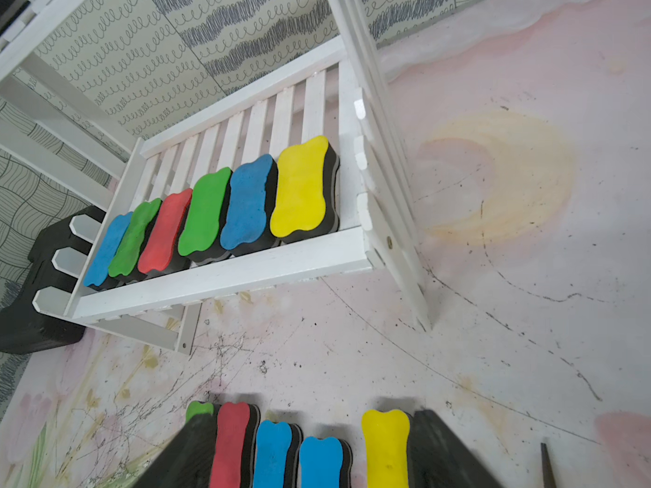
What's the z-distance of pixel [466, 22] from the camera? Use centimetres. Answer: 42.7 cm.
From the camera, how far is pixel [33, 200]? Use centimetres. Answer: 62.8 cm.
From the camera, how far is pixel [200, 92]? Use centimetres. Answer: 61.4 cm.
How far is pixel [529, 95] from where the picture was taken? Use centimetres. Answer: 33.7 cm.
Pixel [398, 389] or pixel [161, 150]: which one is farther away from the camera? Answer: Pixel [161, 150].
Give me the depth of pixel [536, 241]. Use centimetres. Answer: 27.1 cm.
